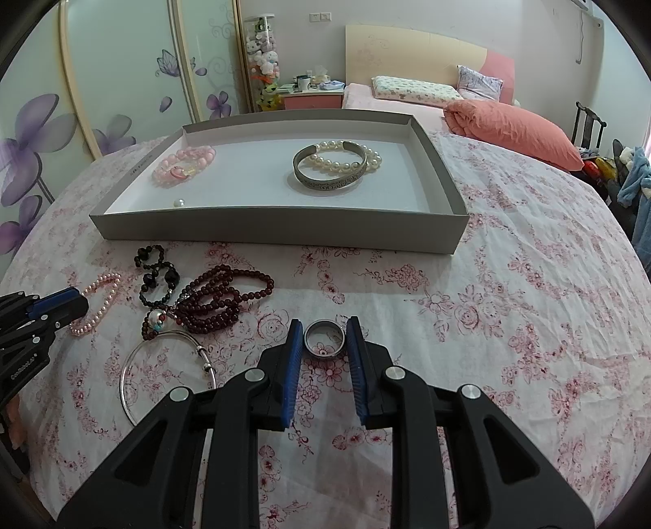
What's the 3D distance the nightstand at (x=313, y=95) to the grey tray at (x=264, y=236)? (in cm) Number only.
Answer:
184.1
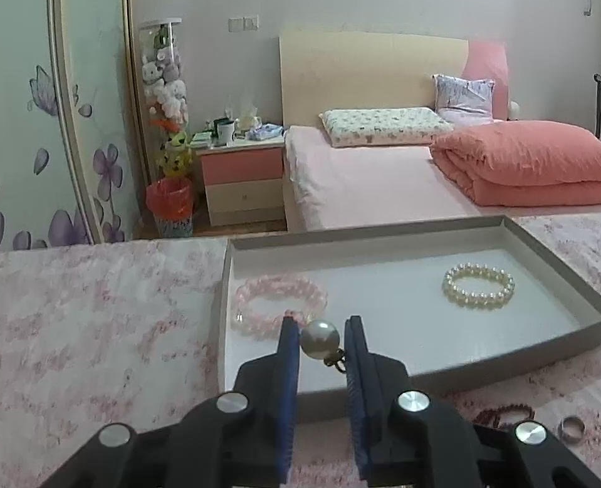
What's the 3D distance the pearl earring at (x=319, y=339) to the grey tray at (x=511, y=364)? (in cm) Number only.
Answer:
19.3
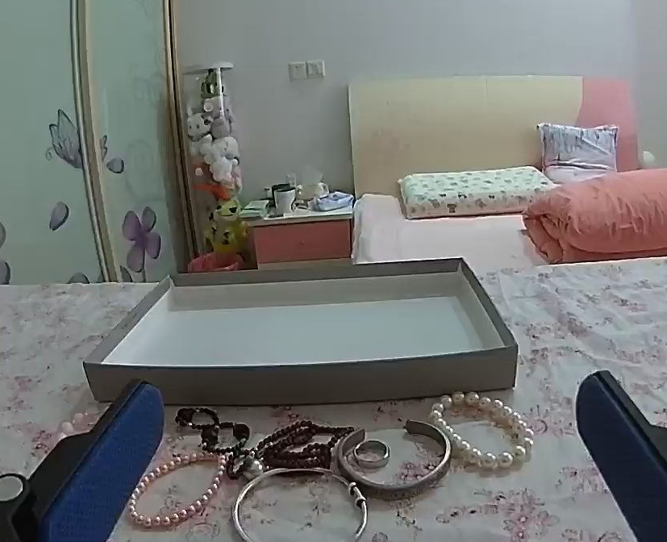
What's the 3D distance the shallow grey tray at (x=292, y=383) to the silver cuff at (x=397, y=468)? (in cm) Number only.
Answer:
9.8
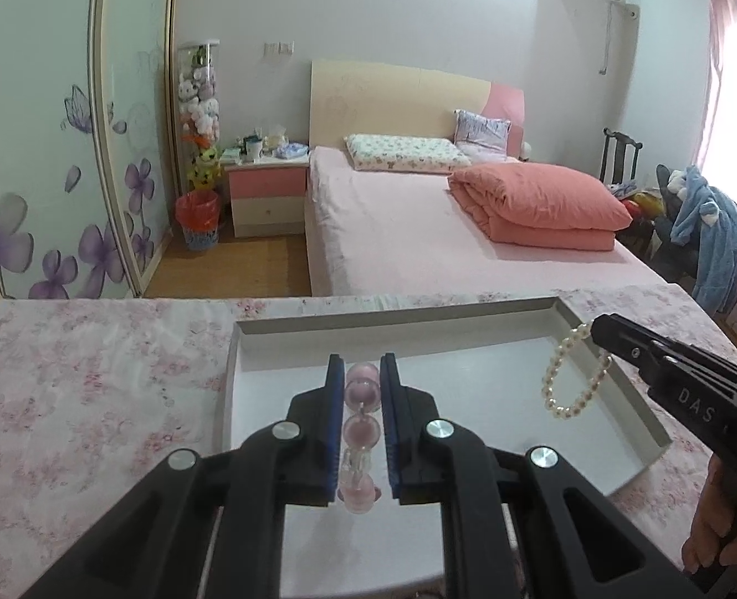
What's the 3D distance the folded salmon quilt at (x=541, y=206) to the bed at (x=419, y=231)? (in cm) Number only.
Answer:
45.5
